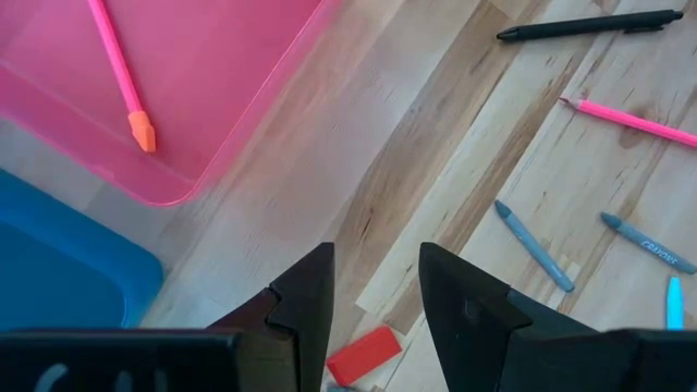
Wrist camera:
Q1. Work out how far the red eraser at (365, 354) is from the camera's viewpoint. (in mm) A rough figure will do. Don't use digits.
A1. Two hundred forty-one millimetres

Q2. distance camera the spot at (323, 83)
(in mm) A rough figure will do. Don't use digits.
A2. Two hundred thirty-five millimetres

Q3. Estimate the distance between the camera and the spot at (242, 27). (in mm) A rough figure will do. Don't use digits.
A3. Two hundred twenty-seven millimetres

Q4. Quick one: depth of the spot at (40, 43)? (in mm) A rough figure will do. Don't use digits.
A4. Two hundred thirteen millimetres

Q5. what is distance of the spot at (106, 280) to the camera
(in mm) A rough figure will do. Don't use digits.
A5. One hundred sixty-nine millimetres

Q6. So how far away from us is the spot at (290, 305) in this picture? (in mm) A rough figure will do. Don't use digits.
A6. Sixty-six millimetres

